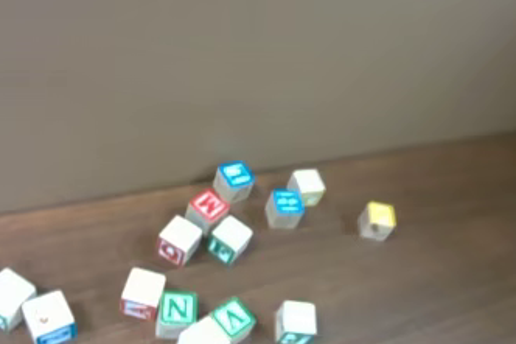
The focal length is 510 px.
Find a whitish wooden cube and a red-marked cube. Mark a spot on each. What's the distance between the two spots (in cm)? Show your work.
Whitish wooden cube: pixel (8, 291), depth ≈ 38.5 cm
Red-marked cube: pixel (209, 207), depth ≈ 49.7 cm
Difference in the image plane ≈ 14.7 cm
Depth difference = 49.7 - 38.5 = 11.2 cm
Distance = √(difference in the image plane² + depth difference²) = √(14.7² + 11.2²) = 18.5 cm
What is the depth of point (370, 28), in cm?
48.9
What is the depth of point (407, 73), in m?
0.579
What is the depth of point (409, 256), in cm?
59.1
